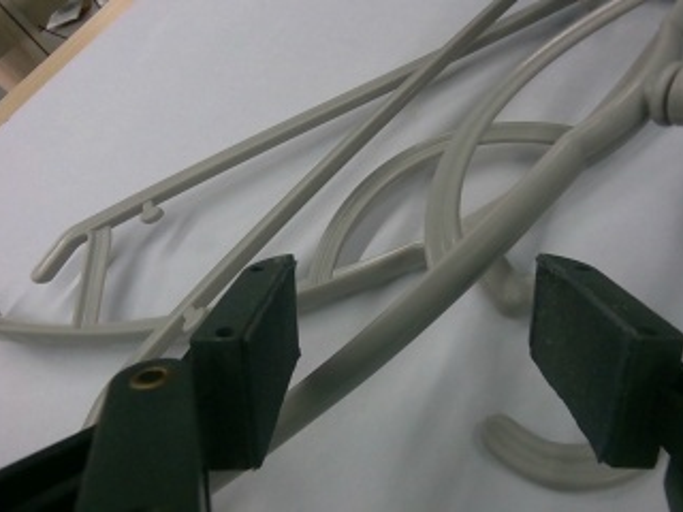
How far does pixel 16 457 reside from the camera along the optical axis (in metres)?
0.193

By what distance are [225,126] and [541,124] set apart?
170 millimetres

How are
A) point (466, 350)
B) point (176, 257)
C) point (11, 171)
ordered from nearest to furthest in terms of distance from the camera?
point (466, 350) → point (176, 257) → point (11, 171)

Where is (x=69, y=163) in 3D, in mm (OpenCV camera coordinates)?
(-167, -57, 299)

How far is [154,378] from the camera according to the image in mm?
72

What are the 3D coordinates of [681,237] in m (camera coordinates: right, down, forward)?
(0.116, -0.006, 0.147)

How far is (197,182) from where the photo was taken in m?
0.228

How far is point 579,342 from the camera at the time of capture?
0.261 feet

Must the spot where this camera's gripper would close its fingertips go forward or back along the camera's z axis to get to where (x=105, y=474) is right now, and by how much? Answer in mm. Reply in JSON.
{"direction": "back", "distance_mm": 58}

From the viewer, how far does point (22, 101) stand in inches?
16.29

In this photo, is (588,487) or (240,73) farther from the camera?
(240,73)

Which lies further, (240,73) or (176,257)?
(240,73)

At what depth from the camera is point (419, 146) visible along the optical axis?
200 mm

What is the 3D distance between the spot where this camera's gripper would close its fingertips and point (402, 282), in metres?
0.064

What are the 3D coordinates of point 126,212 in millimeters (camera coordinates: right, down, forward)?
(-99, -20, 224)

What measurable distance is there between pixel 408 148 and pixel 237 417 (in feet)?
0.537

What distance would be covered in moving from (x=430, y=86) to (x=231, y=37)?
161 mm

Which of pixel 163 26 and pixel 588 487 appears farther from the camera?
pixel 163 26

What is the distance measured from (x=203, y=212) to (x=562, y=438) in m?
0.183

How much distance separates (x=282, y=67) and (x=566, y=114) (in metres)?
0.167

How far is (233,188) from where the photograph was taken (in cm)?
23.6

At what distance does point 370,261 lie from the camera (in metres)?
0.177

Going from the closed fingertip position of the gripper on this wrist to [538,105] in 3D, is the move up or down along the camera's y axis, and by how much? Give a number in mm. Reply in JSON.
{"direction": "up", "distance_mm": 75}

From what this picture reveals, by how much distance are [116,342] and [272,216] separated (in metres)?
0.085

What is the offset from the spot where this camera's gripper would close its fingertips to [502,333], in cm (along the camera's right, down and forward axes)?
(3.5, 1.9, 3.9)

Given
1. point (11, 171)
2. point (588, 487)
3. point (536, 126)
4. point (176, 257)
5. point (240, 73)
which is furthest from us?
point (11, 171)

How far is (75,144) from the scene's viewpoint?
0.309m
